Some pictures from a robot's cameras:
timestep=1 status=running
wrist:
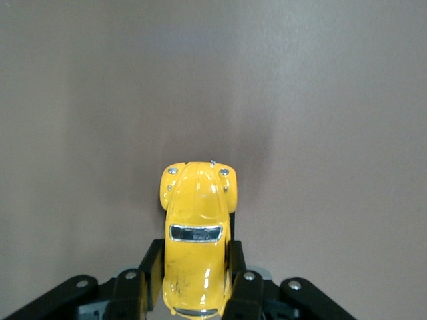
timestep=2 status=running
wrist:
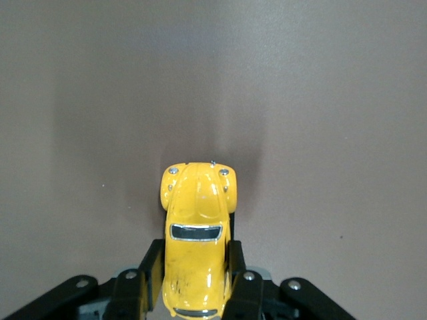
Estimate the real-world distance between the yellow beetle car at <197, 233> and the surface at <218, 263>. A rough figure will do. Around 2 cm.
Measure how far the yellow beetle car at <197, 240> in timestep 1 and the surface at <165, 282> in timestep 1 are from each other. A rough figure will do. Around 3 cm.
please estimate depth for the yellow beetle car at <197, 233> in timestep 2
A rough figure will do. It's 14 cm away.
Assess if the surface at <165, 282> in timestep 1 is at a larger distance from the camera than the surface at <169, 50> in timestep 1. No
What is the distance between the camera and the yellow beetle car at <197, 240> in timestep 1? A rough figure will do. I'd say 14 cm.
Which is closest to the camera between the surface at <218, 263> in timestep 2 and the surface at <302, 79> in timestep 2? Pretty sure it's the surface at <218, 263> in timestep 2.
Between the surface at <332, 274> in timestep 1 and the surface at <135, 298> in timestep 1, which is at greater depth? The surface at <332, 274> in timestep 1 is the farther one.
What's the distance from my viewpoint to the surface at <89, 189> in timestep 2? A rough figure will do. Looks like 17 cm.
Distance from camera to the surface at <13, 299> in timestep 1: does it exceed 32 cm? No
